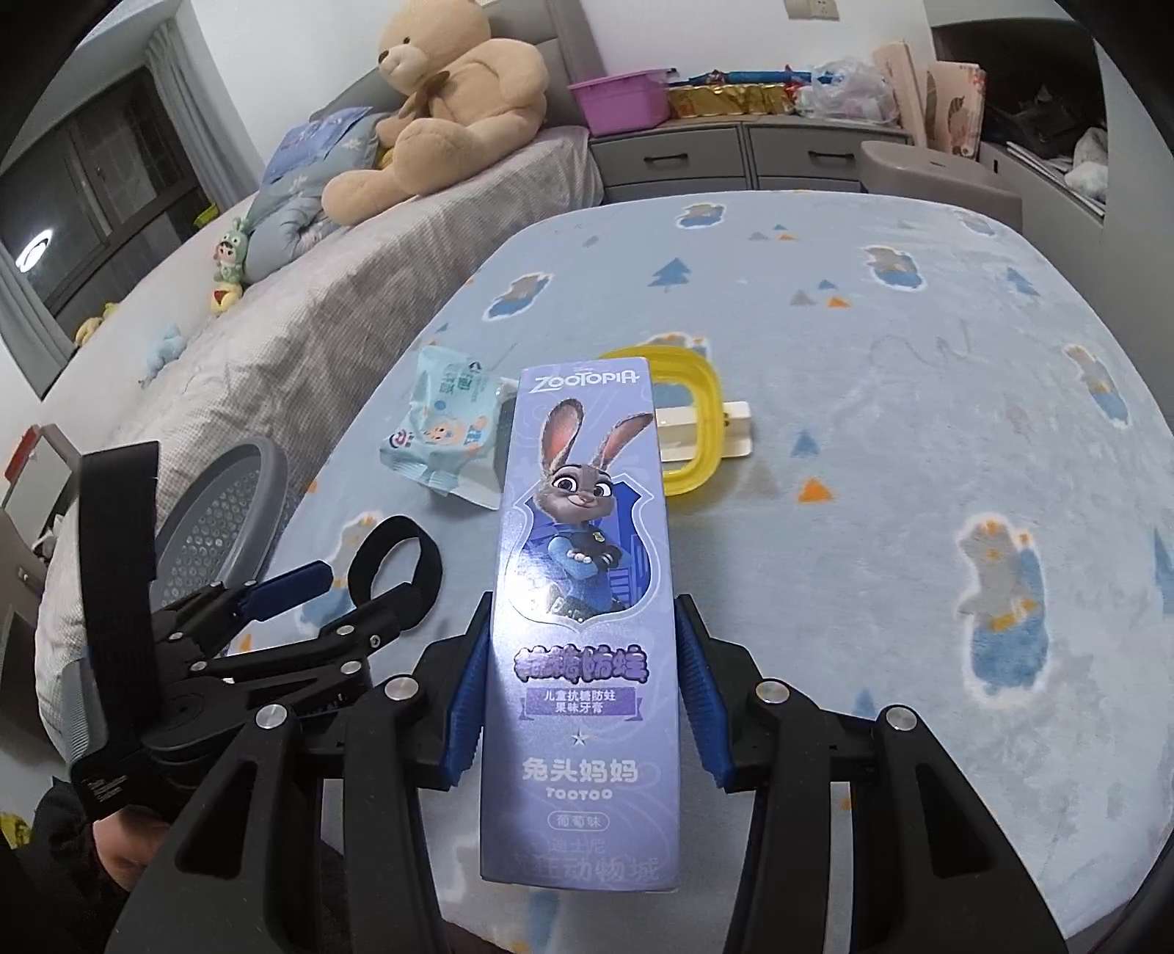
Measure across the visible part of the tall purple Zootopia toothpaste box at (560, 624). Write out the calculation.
Real size ≈ 4.2 cm
Edge pixels: (491, 624), (673, 624)
Size in the image = 673 − 491 = 182 px
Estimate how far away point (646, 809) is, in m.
0.075
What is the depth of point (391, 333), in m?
0.674
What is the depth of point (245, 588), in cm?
17.8
